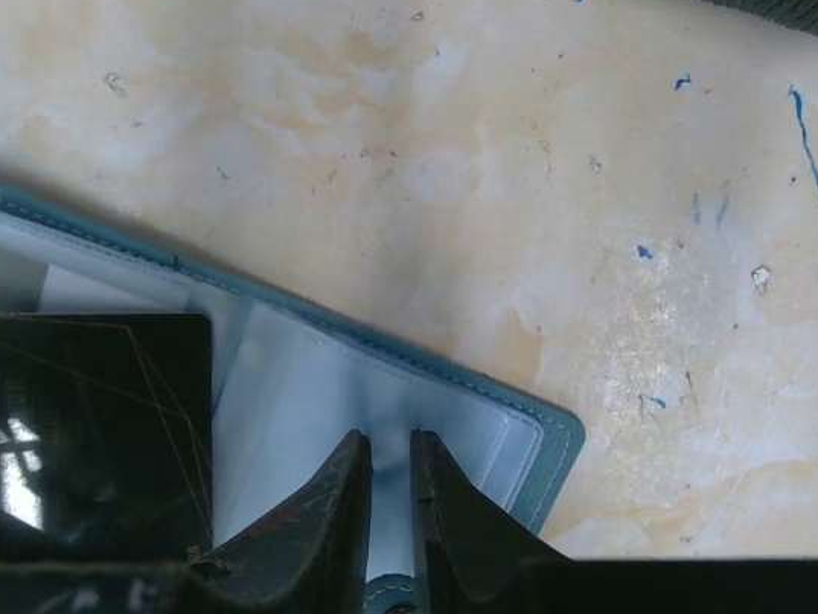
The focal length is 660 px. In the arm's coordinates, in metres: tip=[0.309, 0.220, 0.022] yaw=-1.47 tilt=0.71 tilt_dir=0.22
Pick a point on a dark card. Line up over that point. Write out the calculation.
Dark card: pixel (70, 393)
Where the gripper would land: (397, 431)
Error right in the picture: about -0.067 m
Error up in the picture: about 0.013 m
Picture right, in the arm's axes = (cos(yaw), sin(yaw)) = (cos(-1.47), sin(-1.47)) = (0.101, -0.995)
Picture up, in the arm's axes = (-sin(yaw), cos(yaw)) = (0.995, 0.101)
Move = error right * picture right + error up * picture up = -0.067 * (0.101, -0.995) + 0.013 * (0.995, 0.101) = (0.006, 0.068) m
Target = tip + move = (0.309, 0.220) + (0.006, 0.068) = (0.315, 0.288) m
Length of the move = sqrt(0.006^2 + 0.068^2) = 0.068 m
Lined up before the move (within 0.02 m)? 0.068 >= 0.02, so no
